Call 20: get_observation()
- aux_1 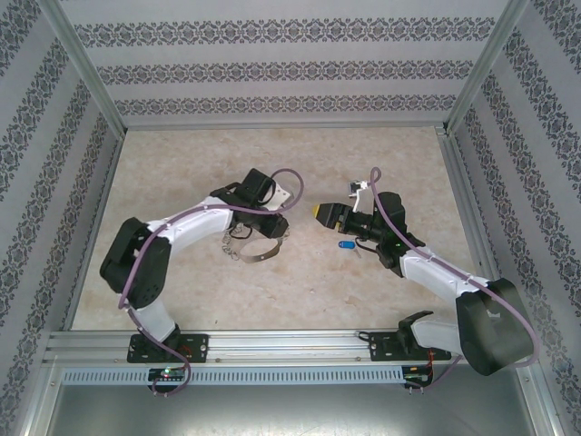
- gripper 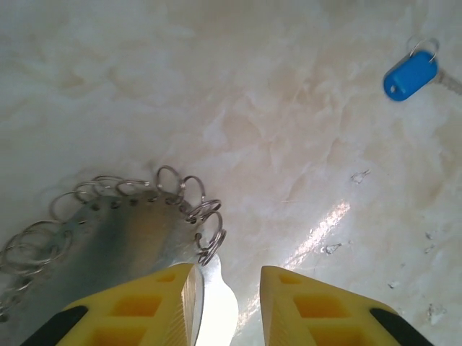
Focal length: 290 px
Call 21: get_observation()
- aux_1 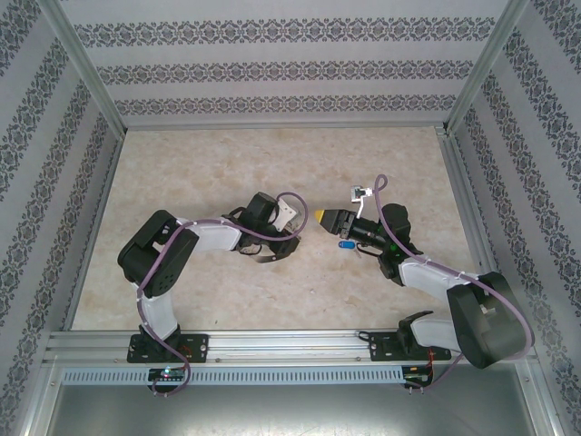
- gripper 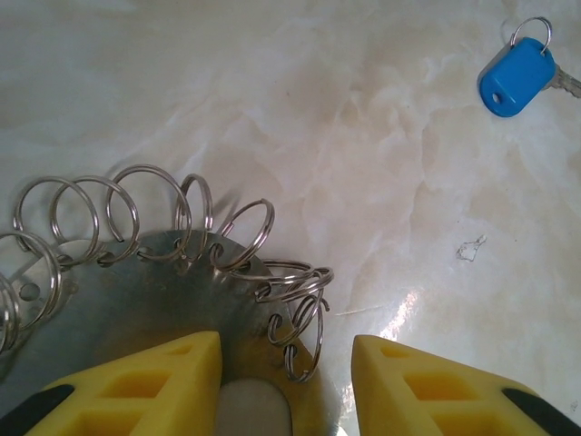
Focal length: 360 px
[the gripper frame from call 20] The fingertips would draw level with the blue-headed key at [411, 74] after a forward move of 5.7 inches.
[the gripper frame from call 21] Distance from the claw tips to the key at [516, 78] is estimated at 6.0 inches.
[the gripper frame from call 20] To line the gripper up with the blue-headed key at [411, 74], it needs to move 5.2 inches right.
